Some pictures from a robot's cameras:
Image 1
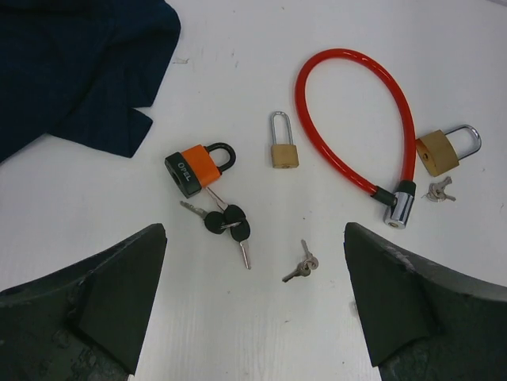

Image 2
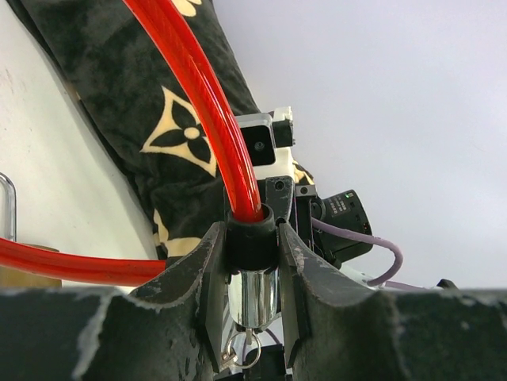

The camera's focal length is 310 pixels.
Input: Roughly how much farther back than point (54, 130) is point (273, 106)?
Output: ~27.2 centimetres
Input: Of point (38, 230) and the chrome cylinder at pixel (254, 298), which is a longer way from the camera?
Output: point (38, 230)
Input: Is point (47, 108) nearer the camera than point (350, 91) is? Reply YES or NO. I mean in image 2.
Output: YES
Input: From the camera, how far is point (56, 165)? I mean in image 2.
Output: ~40.6 centimetres
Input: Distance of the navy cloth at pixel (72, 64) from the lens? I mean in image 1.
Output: ~30.1 centimetres
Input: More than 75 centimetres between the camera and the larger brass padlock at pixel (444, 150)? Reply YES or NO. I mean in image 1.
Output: NO
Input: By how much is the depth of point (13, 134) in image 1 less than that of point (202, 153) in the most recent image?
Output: 22.3 centimetres
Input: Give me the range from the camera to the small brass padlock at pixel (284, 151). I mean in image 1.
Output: ~35.6 centimetres
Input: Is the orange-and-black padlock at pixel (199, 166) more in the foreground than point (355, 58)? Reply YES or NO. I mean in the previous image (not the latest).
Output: YES
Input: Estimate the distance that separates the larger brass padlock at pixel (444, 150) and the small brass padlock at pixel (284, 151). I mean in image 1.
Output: ~22.8 centimetres
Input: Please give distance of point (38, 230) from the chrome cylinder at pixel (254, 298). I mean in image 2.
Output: ~31.8 centimetres
